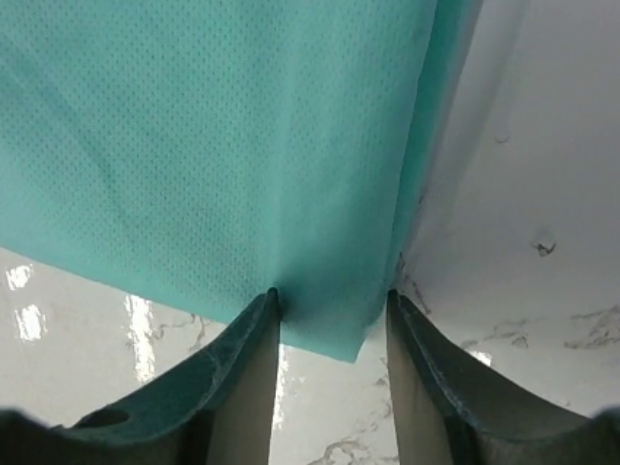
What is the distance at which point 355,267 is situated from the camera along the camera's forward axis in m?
0.147

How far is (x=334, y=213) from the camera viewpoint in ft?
0.466

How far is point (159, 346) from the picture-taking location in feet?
0.657

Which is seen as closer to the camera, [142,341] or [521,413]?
[521,413]

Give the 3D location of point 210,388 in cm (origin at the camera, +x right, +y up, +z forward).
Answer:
(-1.5, -2.4, 8.9)

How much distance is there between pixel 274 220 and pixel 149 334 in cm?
7.7

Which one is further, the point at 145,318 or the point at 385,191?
the point at 145,318

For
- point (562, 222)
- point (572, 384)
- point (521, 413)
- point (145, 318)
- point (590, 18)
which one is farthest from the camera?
point (145, 318)

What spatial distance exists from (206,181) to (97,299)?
0.075m

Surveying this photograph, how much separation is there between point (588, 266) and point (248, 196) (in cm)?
8.5

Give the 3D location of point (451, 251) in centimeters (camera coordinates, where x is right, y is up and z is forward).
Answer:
(3.5, -0.5, 13.9)

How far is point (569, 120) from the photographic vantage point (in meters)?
0.113

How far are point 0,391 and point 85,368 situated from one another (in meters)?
0.065

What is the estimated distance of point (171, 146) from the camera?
15.3 cm

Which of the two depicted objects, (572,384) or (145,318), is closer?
(572,384)

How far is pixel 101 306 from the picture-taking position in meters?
0.201

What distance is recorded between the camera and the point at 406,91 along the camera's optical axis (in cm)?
12.2

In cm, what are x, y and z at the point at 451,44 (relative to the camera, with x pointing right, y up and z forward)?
(2.9, 3.8, 11.5)

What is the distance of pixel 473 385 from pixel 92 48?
123 mm

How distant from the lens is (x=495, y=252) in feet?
0.442

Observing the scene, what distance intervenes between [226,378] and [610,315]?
0.306 ft

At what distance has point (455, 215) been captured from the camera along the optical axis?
0.133 meters

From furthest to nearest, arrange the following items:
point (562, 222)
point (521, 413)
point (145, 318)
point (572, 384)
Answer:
point (145, 318) > point (572, 384) > point (562, 222) > point (521, 413)
